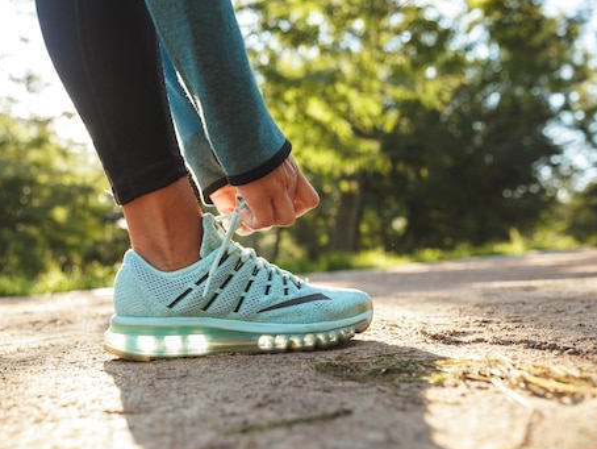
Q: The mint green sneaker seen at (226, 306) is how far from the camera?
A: It's roughly 82.1 cm from the lens.
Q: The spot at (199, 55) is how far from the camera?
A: It's roughly 69.7 cm from the lens.
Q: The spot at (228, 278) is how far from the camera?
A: It's roughly 83.5 cm from the lens.
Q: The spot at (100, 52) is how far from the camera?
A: It's roughly 78.2 cm from the lens.
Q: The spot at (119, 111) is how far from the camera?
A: It's roughly 78.6 cm from the lens.
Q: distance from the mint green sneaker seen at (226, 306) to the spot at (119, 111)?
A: Roughly 22.6 cm.
